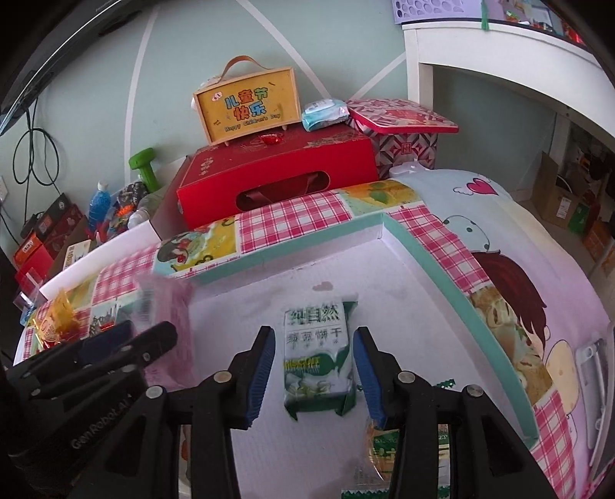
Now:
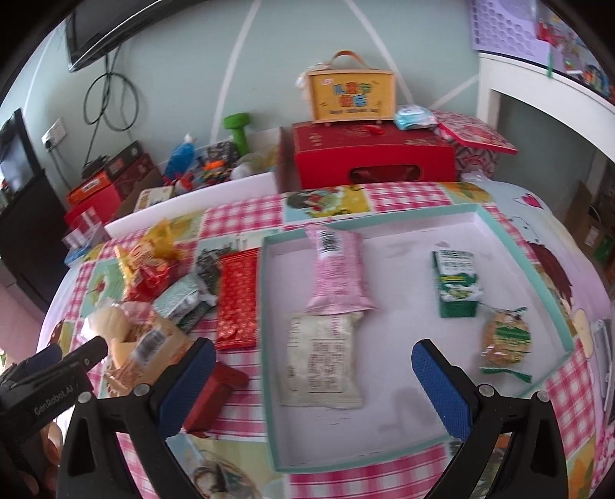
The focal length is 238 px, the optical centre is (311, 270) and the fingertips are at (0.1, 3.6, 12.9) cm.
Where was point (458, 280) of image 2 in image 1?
[311, 364]
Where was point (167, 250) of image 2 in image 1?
[65, 322]
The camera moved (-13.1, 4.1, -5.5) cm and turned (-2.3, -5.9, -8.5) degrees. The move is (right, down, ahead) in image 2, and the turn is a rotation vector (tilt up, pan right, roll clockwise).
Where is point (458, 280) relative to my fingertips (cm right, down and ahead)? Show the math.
Match in image 1: (311, 364)
Lens distortion: too large to triangulate
Estimated depth ≈ 19.2 cm
Right of the camera ≈ 13.8 cm
Down from the camera ≈ 0.9 cm
From the fingertips = (right, down, depth) − fingertips = (13.8, 0.9, 19.2) − (0.1, 3.6, 12.9) = (13.7, -2.7, 6.3) cm
Between the fingers? no
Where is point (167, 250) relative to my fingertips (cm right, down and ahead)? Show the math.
Match in image 1: (65, 322)
Lens distortion: too large to triangulate
Estimated depth ≈ 27.3 cm
Right of the camera ≈ -19.2 cm
Down from the camera ≈ -2.7 cm
From the fingertips = (right, down, depth) − fingertips = (-19.2, -2.7, 27.3) − (0.1, 3.6, 12.9) = (-19.3, -6.3, 14.4) cm
Between the fingers? no
